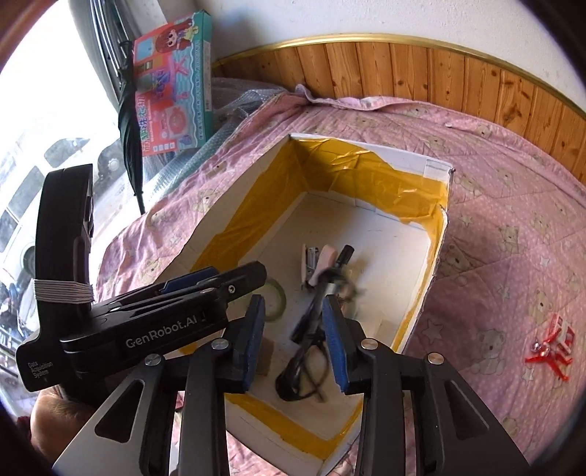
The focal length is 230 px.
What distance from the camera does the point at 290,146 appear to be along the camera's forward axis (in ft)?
1.00

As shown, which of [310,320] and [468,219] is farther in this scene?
[468,219]

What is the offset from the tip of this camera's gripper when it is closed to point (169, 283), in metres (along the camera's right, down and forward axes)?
(-0.103, -0.002, 0.039)

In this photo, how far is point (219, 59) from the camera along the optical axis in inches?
25.06

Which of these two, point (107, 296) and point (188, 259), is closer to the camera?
point (188, 259)

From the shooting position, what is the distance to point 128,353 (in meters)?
0.07

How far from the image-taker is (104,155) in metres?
2.69

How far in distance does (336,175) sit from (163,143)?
0.63 metres

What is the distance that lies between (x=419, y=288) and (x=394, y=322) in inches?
2.11

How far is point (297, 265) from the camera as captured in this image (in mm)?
311

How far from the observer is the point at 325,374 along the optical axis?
218mm

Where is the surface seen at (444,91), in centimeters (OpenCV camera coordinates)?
(36.8, -36.1, 35.0)

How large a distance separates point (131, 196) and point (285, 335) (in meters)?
0.65

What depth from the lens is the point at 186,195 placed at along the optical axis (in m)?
0.49

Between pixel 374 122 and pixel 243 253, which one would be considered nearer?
pixel 243 253

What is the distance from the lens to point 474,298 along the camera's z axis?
210mm

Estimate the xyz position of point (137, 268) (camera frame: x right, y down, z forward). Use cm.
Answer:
(-32.2, 5.4, 39.5)

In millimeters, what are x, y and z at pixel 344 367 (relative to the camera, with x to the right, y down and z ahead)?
(19, 44, 69)

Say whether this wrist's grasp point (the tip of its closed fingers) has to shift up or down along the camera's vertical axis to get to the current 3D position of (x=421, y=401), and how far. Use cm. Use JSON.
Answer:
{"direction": "down", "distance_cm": 1.6}

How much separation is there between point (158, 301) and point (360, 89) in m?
0.66

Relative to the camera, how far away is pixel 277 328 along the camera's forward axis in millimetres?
265

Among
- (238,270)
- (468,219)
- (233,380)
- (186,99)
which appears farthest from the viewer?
(186,99)

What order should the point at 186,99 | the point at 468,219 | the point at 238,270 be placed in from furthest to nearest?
the point at 186,99, the point at 468,219, the point at 238,270

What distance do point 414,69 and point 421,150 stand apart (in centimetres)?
22.9

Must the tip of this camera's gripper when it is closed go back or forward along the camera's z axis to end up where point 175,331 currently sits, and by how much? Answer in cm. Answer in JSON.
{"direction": "back", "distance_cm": 4.7}

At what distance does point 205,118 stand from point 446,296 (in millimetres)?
725

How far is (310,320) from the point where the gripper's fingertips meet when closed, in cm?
13.0
